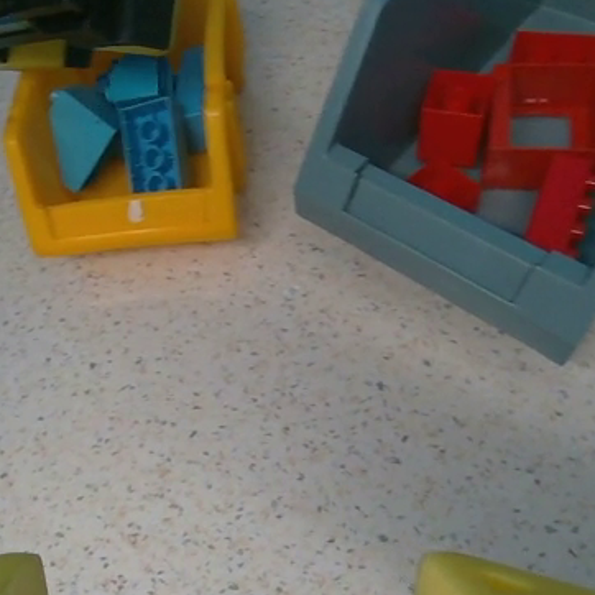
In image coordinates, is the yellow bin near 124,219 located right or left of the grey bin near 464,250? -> left
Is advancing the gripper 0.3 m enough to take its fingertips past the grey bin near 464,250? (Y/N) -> Y
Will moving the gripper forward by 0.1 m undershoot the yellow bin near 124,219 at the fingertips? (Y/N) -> Y
